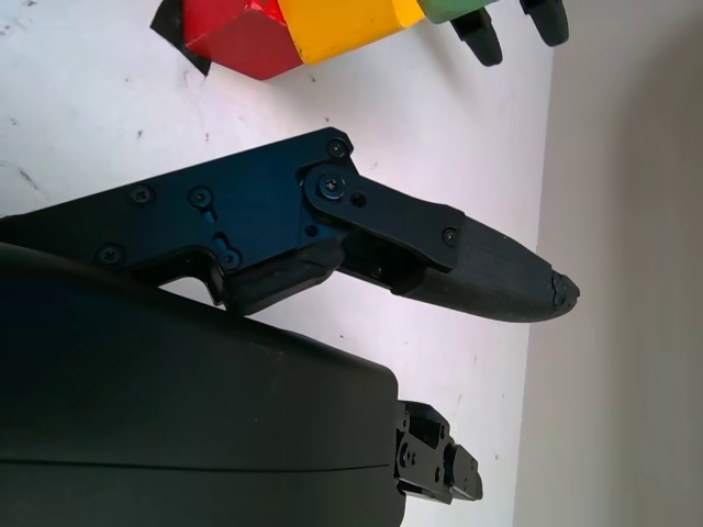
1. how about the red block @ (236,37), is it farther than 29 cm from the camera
Nope
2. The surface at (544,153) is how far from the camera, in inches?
31.5 in from the camera.
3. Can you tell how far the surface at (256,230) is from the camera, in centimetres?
Approximately 8.1 cm.
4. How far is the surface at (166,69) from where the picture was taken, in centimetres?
The camera is 18.7 cm from the surface at (166,69).
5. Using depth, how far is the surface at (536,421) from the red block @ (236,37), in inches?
Estimated: 26.8 in.
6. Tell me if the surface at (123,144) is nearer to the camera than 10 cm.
Nope
